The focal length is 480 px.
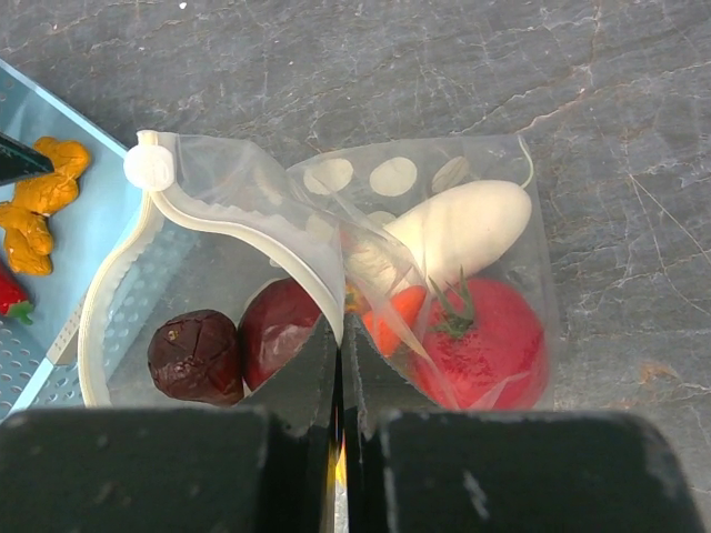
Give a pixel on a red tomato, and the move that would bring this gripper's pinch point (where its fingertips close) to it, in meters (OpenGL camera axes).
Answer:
[488, 339], offset (0.070, -0.019, -0.088)

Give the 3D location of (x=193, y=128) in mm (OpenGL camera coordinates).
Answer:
(-139, 119, -409)

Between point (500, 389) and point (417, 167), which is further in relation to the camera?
point (417, 167)

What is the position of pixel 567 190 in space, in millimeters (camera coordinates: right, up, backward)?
(136, 49, -311)

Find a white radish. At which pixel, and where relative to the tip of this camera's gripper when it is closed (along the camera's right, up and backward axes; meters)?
(460, 228), offset (0.060, 0.037, -0.103)

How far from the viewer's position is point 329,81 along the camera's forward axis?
376 millimetres

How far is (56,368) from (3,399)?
63 millimetres

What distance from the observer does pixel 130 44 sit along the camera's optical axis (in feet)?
1.466

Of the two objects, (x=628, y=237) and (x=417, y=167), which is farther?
(x=417, y=167)

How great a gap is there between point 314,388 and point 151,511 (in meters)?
0.059

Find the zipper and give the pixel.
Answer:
(210, 222)

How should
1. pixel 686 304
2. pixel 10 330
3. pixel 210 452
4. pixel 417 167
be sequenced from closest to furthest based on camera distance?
1. pixel 210 452
2. pixel 686 304
3. pixel 417 167
4. pixel 10 330

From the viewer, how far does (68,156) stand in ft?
1.354

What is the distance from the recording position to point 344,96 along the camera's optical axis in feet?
1.213

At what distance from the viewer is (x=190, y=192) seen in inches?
6.58

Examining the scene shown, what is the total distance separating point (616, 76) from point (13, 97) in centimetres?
53.1

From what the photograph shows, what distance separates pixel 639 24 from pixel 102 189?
17.19 inches

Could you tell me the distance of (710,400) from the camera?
0.894 feet

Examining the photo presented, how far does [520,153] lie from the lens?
1.057 ft

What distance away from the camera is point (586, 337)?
0.296 m
